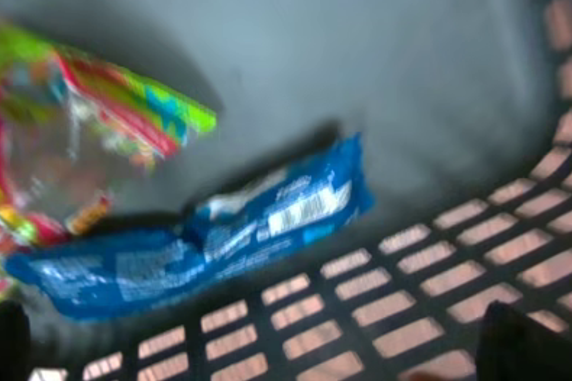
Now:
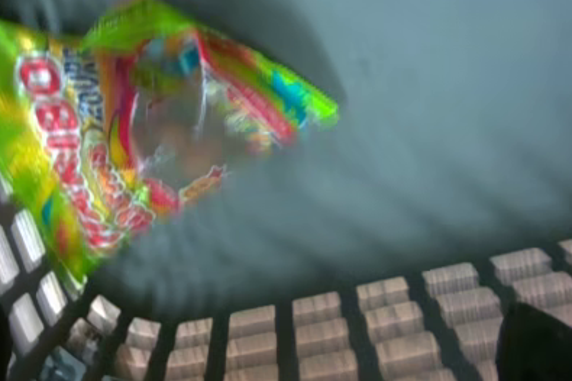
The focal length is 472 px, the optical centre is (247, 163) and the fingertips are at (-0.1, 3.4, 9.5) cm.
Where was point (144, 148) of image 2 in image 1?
[20, 182]
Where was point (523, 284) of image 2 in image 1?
[412, 259]
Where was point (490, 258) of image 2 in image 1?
[382, 240]
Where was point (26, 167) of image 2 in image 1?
out of view
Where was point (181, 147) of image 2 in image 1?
[60, 175]
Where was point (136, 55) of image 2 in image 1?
[1, 88]
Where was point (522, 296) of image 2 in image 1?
[411, 269]
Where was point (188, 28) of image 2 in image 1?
[52, 54]
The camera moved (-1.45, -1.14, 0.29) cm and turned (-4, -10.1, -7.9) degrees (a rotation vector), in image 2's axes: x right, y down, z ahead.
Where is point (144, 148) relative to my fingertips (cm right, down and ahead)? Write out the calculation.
In image 1: (20, 182)
Lens distortion: small
Corrected for the turn = (20, 182) rotated by (4, 10.1, 7.9) degrees = (117, 125)
Disparity in x = 117 − 144 = -27 px
Pixels from centre = 117 − 247 = -130 px
Depth = (focal length × move right − pixels from centre × move ahead) / disparity = (472 × (-1.45) − (-130) × 0.29) / (-27) = (-684.4 − (-37.7)) / (-27) = -646.7 / (-27) = 24.0 cm
Right of the camera = (x − centre x) × depth / focal length = (144 − 247) × 24.0 / 472 = -5.2 cm
Down from the camera = (y − centre y) × depth / focal length = (148 − 163) × 24.0 / 472 = -0.8 cm
Offset = (right, down, depth) − fingertips = (-5.2, -0.8, 24.0) − (-0.1, 3.4, 9.5) = (-5.1, -4.2, 14.5) cm
Is that point where the fingertips would close? no
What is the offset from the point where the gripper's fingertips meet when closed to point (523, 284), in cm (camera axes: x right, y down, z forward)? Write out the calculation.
In image 1: (412, 259)
Lens distortion: small, but there's too little parallax to triangulate reliably
Estimated depth ≈ 23.0 cm
Right of the camera ≈ 13.6 cm
Down from the camera ≈ 6.0 cm
Offset = (right, down, depth) − fingertips = (13.6, 6.0, 23.0) − (-0.1, 3.4, 9.5) = (13.7, 2.6, 13.5) cm
Is that point where the fingertips would close? no
